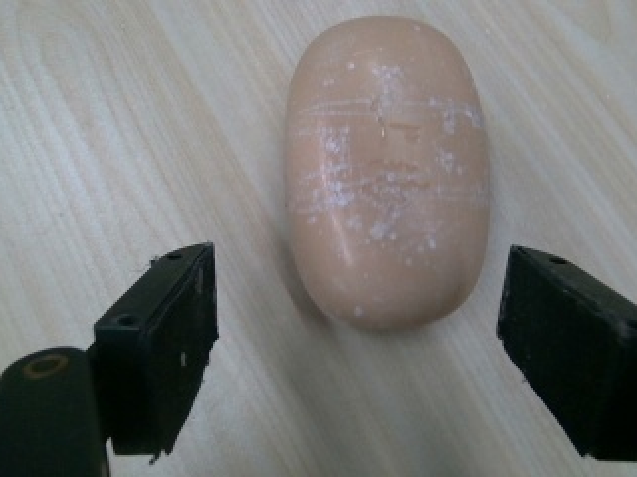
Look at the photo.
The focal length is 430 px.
Could you estimate how far the soap bar at x=385, y=173 is from the camera? Give it in centimetres.
Answer:
About 11.4 centimetres
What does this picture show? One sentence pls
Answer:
A tan, rounded, soap-like bar with white scuff marks lies on a light wood-grain surface between two black gripper fingers.
What's the depth of the surface at x=108, y=281 in this frame? Give it in centimetres.
Answer:
About 13.7 centimetres
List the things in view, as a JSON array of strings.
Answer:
["tan rounded bar", "left black gripper finger", "right black gripper finger", "light wood-grain surface"]
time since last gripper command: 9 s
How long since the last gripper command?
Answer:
9 s
Depth of the surface at x=367, y=56 from the viewer? Give it in centimetres.
Answer:
About 11.9 centimetres
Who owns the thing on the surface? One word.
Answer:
Unknown
Please report the distance between the lens and the surface at x=564, y=30. Give it in centimetres.
Answer:
About 14.9 centimetres
